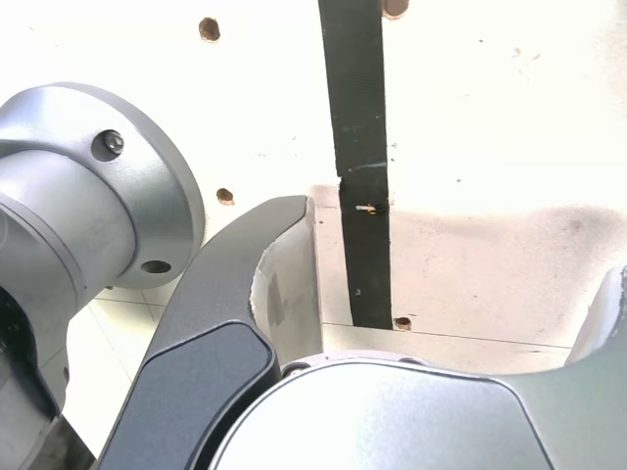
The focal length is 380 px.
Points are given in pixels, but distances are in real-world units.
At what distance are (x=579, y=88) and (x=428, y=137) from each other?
0.152 ft

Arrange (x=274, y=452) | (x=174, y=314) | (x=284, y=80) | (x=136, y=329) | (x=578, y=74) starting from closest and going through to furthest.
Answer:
(x=274, y=452) < (x=174, y=314) < (x=578, y=74) < (x=284, y=80) < (x=136, y=329)

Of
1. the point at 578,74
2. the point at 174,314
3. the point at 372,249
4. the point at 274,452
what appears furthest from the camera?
the point at 372,249

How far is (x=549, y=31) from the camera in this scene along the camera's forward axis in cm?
11.1

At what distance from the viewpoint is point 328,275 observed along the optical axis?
0.182m

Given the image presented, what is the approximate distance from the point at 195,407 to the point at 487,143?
12.2cm

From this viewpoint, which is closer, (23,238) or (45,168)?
(23,238)

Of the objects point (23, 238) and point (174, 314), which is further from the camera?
point (23, 238)

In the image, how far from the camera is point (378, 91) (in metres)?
0.132

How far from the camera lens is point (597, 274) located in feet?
0.484

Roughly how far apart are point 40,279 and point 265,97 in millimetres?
99

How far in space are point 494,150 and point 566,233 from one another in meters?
0.044

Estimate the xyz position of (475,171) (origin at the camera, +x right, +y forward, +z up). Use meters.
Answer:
(0.060, 0.138, 0.023)

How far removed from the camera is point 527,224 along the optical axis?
144 mm

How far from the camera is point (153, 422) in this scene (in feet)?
0.197

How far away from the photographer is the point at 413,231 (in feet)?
0.518

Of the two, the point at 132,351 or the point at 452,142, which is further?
the point at 132,351

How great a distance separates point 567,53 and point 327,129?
0.078 meters

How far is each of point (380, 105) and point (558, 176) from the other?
0.067 m

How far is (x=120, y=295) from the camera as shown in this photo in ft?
0.759

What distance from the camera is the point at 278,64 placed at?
13.5 cm

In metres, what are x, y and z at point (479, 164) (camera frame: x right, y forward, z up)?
(0.061, 0.136, 0.026)

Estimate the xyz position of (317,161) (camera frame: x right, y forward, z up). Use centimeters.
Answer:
(0.3, 15.2, 2.9)
